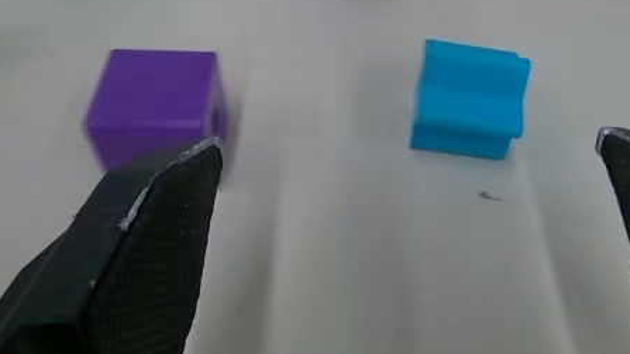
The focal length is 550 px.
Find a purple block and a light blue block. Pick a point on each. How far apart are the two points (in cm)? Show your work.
Purple block: at (155, 105), depth ~ 14.1 cm
Light blue block: at (470, 99), depth ~ 16.1 cm
Difference in the image plane ~ 8.4 cm
Depth difference = 16.1 - 14.1 = 2.0 cm
Total distance = sqrt(difference in the image plane**2 + depth difference**2) = sqrt(8.4**2 + 2.0**2) = 8.6 cm
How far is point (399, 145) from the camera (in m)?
0.175
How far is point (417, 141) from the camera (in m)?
0.169
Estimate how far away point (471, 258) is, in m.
0.149
